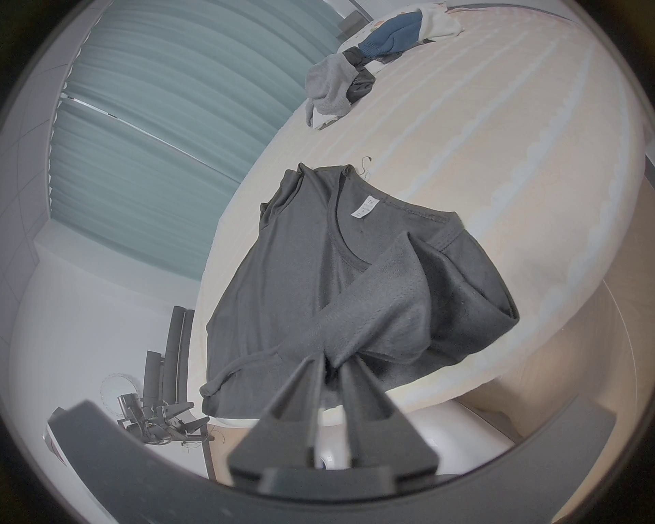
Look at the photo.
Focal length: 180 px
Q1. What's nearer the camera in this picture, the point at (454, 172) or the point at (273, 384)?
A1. The point at (454, 172).

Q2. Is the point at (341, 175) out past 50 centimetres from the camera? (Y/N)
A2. N.

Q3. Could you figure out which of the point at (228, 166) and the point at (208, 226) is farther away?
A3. The point at (208, 226).

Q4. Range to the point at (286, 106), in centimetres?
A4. Approximately 111.7 centimetres.

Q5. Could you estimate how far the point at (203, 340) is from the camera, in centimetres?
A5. Approximately 53.5 centimetres.

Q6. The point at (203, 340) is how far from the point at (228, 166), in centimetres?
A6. Approximately 145.3 centimetres.

